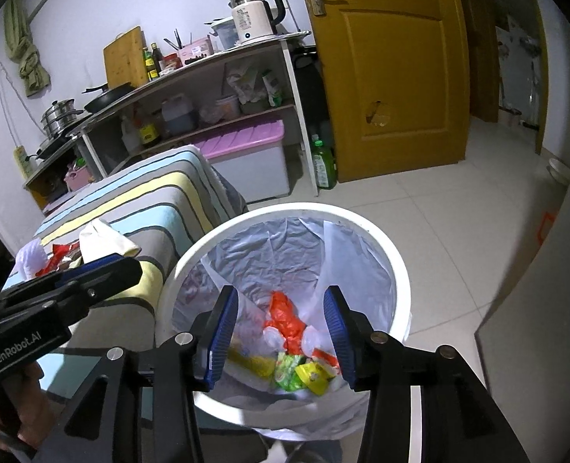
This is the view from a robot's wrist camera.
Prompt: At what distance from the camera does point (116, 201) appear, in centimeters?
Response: Approximately 34.5 centimeters

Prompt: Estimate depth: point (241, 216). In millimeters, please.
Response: Approximately 296 millimeters

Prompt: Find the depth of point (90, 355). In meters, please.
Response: Approximately 0.129 meters

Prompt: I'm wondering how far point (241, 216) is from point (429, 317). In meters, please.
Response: Approximately 0.620 meters

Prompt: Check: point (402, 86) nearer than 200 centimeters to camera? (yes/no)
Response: Yes

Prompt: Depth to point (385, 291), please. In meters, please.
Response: Approximately 0.210 meters

